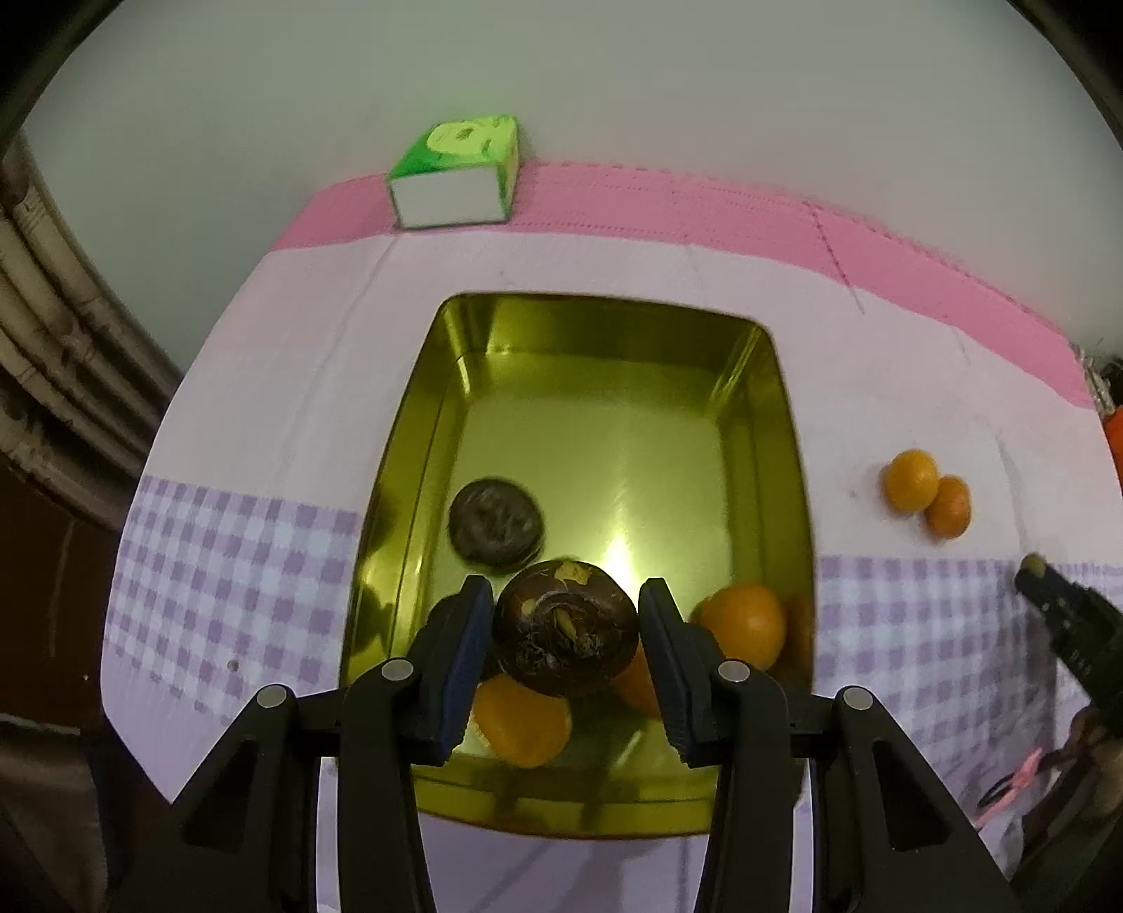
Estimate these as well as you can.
Q: Given a 17 millimetres finger opening, is the dark brown fruit at pixel x=493, y=518 narrow enough?
Options: Yes | No
A: No
Q: is the dark purple-brown fruit at pixel x=567, y=629 farther from the camera than the dark brown fruit at pixel x=493, y=518 or closer? one word please
Options: farther | closer
A: closer
